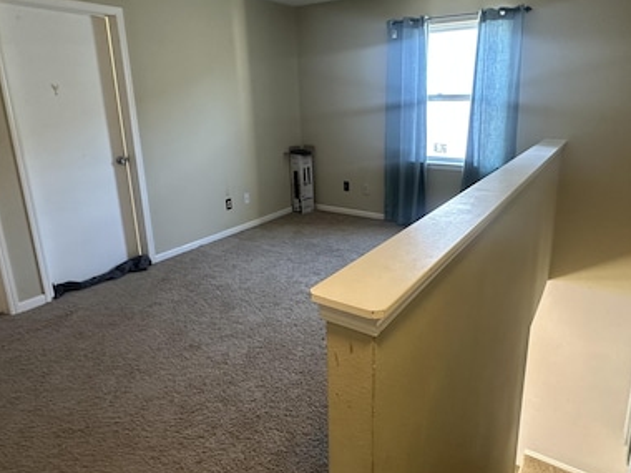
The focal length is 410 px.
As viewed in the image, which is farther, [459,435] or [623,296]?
[623,296]

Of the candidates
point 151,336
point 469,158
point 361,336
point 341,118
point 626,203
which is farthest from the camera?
point 341,118

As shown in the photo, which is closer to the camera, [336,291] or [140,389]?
[336,291]

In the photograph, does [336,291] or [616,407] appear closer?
[336,291]

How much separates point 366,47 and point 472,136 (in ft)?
4.99

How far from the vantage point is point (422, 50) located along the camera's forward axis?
12.5 ft

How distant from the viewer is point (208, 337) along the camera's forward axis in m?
2.61

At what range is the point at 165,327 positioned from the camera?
273 centimetres

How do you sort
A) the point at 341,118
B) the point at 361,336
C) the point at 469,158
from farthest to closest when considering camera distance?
the point at 341,118 > the point at 469,158 > the point at 361,336

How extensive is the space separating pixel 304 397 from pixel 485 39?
10.9 feet

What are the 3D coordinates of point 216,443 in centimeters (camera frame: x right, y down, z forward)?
(-40, 86, 184)

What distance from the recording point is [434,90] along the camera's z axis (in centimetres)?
396

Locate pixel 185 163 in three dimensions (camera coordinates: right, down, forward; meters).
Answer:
(-1.20, -0.71, 3.85)

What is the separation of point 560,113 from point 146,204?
3.68 metres

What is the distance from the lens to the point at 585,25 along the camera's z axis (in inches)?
119

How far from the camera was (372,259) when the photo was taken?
1.02 m

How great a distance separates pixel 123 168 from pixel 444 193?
3.05 m

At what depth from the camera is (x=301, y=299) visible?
9.87 feet

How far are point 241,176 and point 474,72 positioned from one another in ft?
8.43

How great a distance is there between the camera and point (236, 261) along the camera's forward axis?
3.71 metres

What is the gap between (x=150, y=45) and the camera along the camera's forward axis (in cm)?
334

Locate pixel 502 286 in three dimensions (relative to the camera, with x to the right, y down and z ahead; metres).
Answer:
(0.86, 0.22, 1.82)

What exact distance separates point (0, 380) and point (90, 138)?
1765 millimetres
